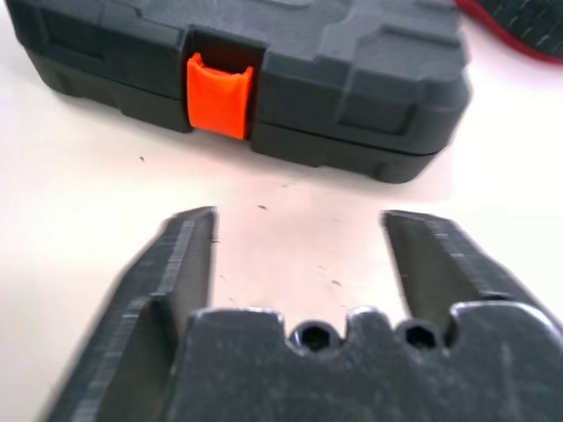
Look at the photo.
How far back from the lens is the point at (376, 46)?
approximately 15.9 centimetres
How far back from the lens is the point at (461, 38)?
approximately 16.7 centimetres
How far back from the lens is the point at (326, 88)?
approximately 14.9 centimetres
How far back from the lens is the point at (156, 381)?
approximately 6.9 centimetres
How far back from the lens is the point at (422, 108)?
approximately 15.4 centimetres
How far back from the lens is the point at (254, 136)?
approximately 17.5 centimetres
